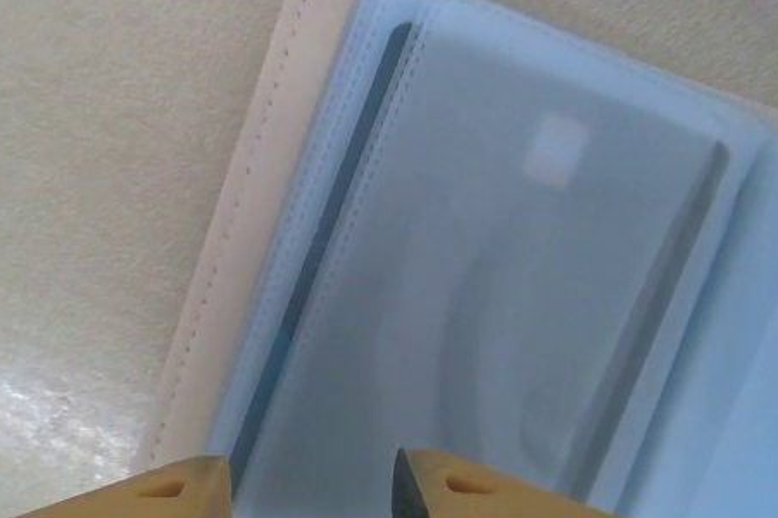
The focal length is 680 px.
<question>If a marble started at the card holder near 256,201 and rolled straight toward the left edge of the photo, would it cross the photo's centre line?</question>
<answer>No</answer>
<question>If you guide a person sharing the camera's view toward the card holder near 256,201 by clock directions, with 12 straight ahead, is it closer to 9 o'clock or 3 o'clock?</question>
<answer>9 o'clock</answer>
